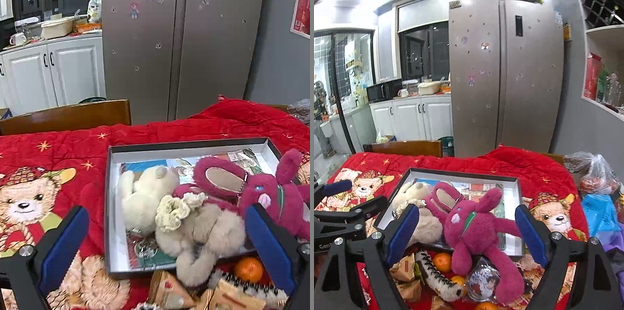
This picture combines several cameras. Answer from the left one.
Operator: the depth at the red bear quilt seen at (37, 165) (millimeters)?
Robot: Roughly 364 mm from the viewpoint.
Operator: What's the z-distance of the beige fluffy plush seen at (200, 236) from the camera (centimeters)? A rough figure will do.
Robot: It's roughly 20 cm from the lens.
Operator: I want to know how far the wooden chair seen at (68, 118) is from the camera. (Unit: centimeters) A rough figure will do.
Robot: Depth: 54 cm.
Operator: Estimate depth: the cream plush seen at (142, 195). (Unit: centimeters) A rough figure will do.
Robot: Approximately 26 cm.
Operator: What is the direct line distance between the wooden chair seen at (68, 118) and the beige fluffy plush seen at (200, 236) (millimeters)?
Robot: They're about 481 mm apart.
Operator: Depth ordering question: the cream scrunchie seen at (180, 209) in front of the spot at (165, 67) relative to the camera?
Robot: yes
